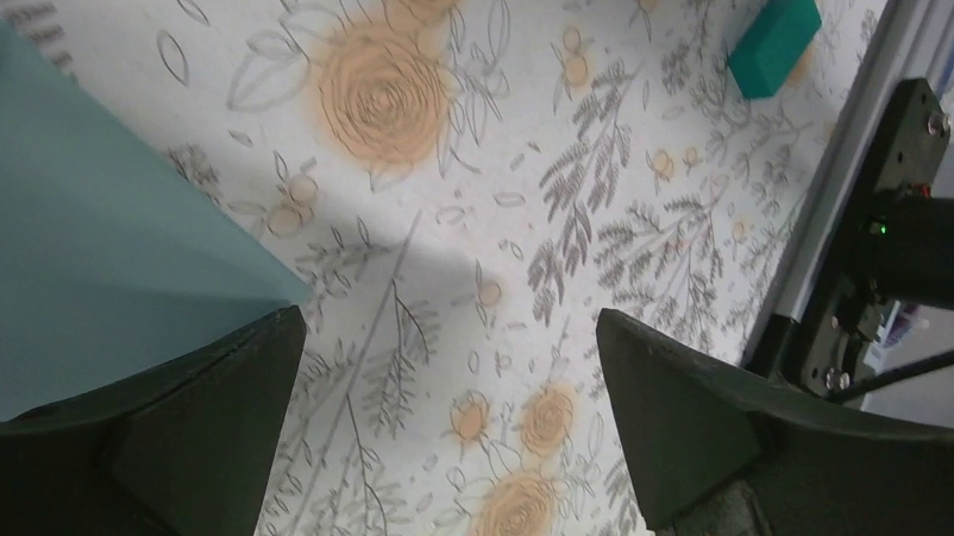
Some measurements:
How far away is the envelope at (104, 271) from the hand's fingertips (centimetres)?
9.0 centimetres

